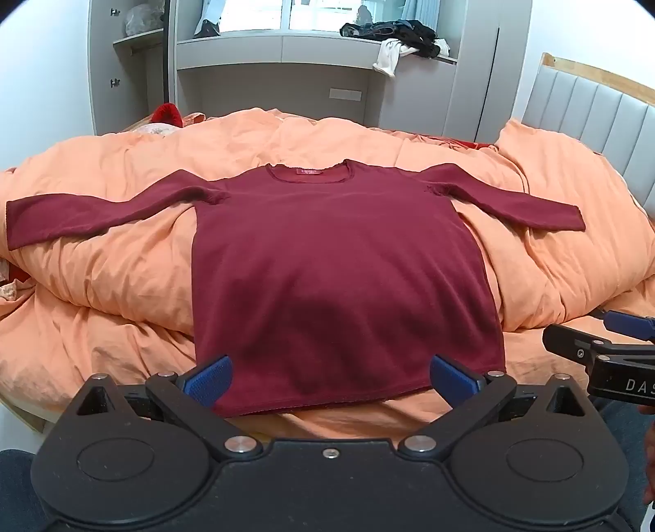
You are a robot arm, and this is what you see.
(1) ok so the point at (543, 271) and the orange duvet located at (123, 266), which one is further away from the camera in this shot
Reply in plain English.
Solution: Checking the point at (543, 271) against the orange duvet located at (123, 266), the farther from the camera turns out to be the point at (543, 271).
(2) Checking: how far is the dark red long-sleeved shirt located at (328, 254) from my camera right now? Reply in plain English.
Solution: The dark red long-sleeved shirt located at (328, 254) sits 35.4 cm from the camera.
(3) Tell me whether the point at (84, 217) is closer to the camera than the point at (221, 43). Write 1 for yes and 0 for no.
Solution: 1
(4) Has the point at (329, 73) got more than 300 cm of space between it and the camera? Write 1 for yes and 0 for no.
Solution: 0
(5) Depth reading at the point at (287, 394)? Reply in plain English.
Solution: The z-distance from the camera to the point at (287, 394) is 33.0 cm.
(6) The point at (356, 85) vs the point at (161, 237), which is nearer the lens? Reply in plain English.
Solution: Of the point at (161, 237) and the point at (356, 85), the one nearer the lens is the point at (161, 237).
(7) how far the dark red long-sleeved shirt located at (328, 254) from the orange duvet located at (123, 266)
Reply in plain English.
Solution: The orange duvet located at (123, 266) lies at a distance from the dark red long-sleeved shirt located at (328, 254) of about 26.9 cm.
